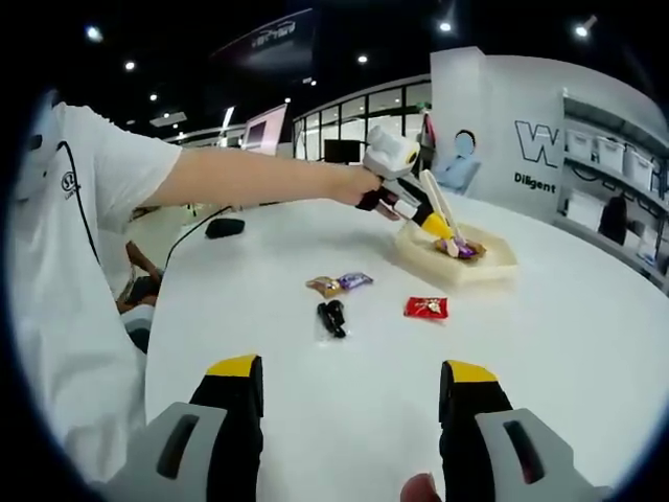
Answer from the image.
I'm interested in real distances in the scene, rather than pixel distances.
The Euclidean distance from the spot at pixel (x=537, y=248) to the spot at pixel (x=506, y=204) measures 254.2 centimeters.
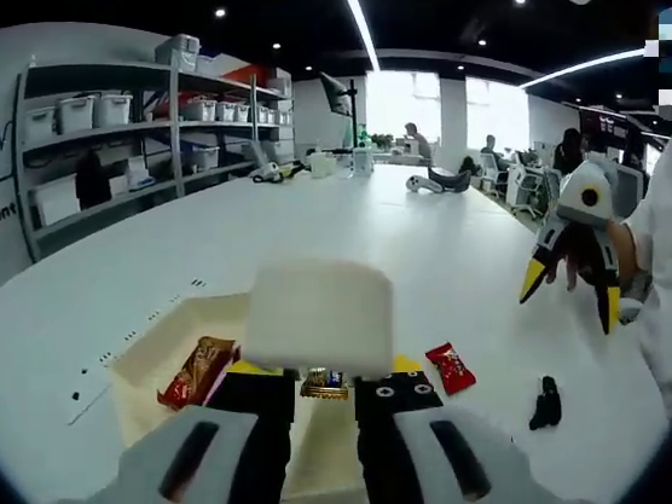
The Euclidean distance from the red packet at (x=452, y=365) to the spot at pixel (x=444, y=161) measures 562.2 centimeters.
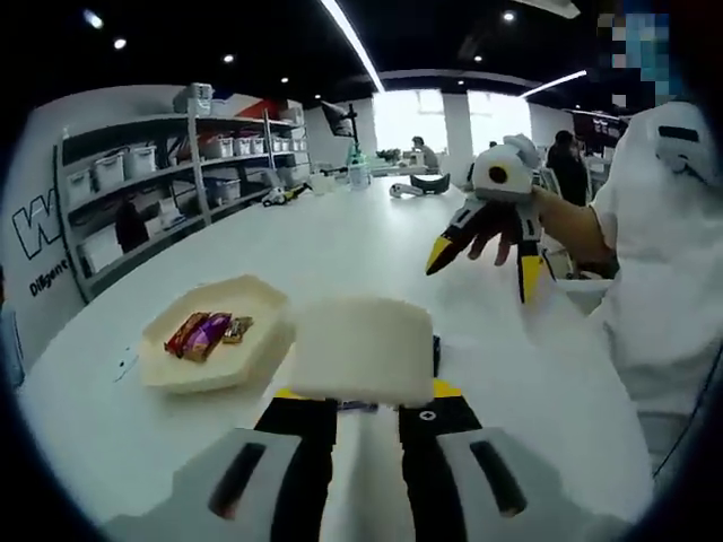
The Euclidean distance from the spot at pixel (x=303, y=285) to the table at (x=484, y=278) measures 26.2 centimeters.
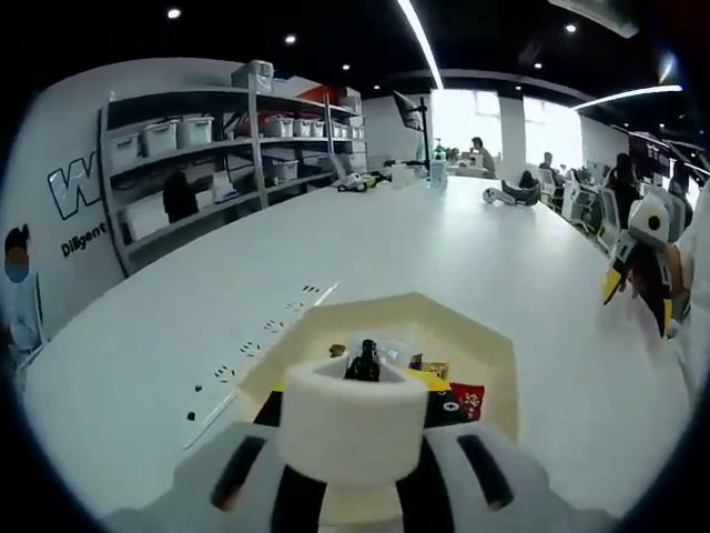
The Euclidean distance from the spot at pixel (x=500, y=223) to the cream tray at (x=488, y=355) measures 48.8 centimeters.
